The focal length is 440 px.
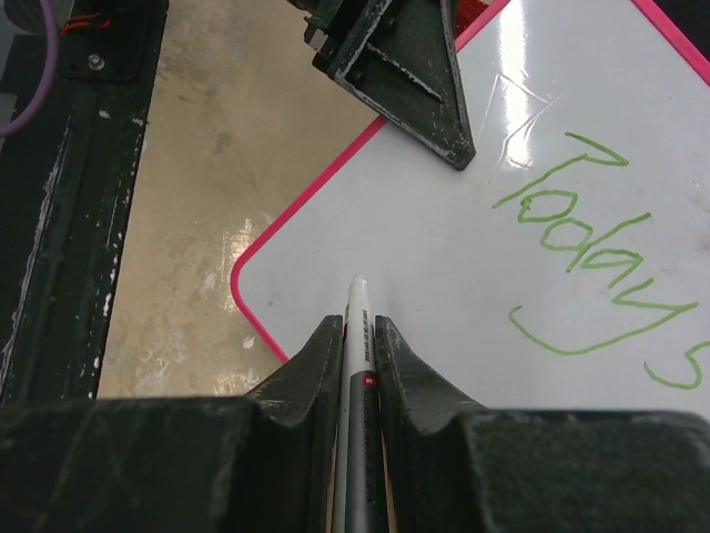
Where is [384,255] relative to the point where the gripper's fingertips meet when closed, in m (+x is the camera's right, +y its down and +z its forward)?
(0.013, -0.028, 0.092)

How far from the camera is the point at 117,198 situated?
0.359 metres

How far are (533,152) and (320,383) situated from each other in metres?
0.187

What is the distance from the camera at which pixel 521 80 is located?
22.0 centimetres

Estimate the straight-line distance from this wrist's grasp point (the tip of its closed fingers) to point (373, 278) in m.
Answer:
0.096

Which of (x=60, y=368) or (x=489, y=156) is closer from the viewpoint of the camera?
(x=489, y=156)

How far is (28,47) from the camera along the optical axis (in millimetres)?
391

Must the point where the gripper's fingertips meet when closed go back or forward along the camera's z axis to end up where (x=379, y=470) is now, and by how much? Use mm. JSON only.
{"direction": "back", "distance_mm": 58}

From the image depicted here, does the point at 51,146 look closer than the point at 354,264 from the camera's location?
No

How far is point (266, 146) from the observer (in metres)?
0.389

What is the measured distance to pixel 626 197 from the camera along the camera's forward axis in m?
0.217

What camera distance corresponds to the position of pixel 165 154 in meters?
0.379

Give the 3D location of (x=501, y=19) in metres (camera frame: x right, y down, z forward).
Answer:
(0.070, -0.129, 0.219)

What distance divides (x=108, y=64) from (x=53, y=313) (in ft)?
0.748

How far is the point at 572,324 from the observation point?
0.223 meters

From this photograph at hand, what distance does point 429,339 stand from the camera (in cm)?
23.6

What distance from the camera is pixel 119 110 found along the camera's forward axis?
0.384m

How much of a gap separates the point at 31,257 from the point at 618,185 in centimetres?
40.4

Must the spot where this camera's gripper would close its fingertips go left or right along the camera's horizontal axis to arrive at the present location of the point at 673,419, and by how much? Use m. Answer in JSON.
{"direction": "right", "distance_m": 0.025}

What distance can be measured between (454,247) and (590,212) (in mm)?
71

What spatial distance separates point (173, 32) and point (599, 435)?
50.5 centimetres

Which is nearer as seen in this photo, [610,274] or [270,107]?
[610,274]

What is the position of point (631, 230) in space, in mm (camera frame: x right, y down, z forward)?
(136, -22, 219)

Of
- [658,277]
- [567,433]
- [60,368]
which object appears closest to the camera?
[567,433]

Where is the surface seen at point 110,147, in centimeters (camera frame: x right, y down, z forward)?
(-21.9, -10.9, 37.3)

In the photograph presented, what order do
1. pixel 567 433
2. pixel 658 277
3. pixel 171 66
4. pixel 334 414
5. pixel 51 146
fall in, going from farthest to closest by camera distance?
pixel 171 66 > pixel 51 146 > pixel 658 277 > pixel 334 414 > pixel 567 433

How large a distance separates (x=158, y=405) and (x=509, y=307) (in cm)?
21.4
